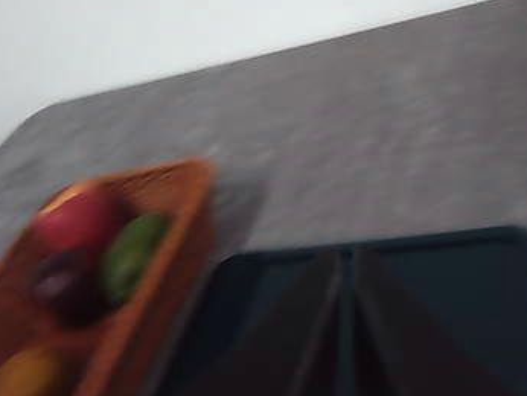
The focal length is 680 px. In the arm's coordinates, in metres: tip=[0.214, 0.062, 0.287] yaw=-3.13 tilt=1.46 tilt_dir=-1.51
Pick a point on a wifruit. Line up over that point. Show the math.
Wifruit: pixel (23, 395)
Where the gripper would land: below the picture
Error right in the picture ≈ -0.324 m
Error up in the picture ≈ 0.223 m
Picture right, in the arm's axes = (cos(yaw), sin(yaw)) = (cos(-3.13), sin(-3.13)) = (-1.000, -0.012)
Picture up, in the arm's axes = (-sin(yaw), cos(yaw)) = (0.012, -1.000)
Move = error right × picture right + error up × picture up = -0.324 × (-1.000, -0.012) + 0.223 × (0.012, -1.000) = (0.327, -0.219) m
Goal = tip + move = (0.214, 0.062) + (0.327, -0.219) = (0.541, -0.157) m
Length of the move = √(0.327² + (-0.219)²) = 0.394 m
Already lined up (within 0.02 m)? 0.394 ≥ 0.02, so no
